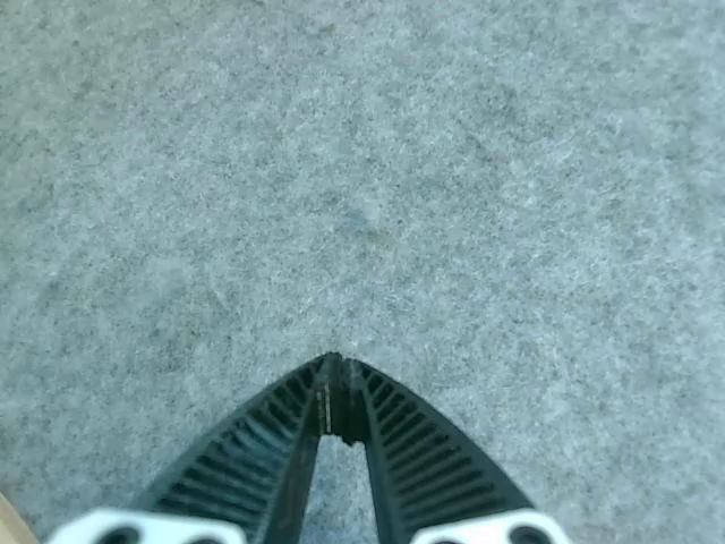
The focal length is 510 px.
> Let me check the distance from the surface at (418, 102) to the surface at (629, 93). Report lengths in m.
around 0.076 metres
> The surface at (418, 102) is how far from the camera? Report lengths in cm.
around 20.0 centimetres
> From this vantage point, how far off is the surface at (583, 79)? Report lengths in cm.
around 19.1 centimetres
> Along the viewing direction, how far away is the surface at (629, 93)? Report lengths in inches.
around 7.3 inches
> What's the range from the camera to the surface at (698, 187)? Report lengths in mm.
around 167 millimetres
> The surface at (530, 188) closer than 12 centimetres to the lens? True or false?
false
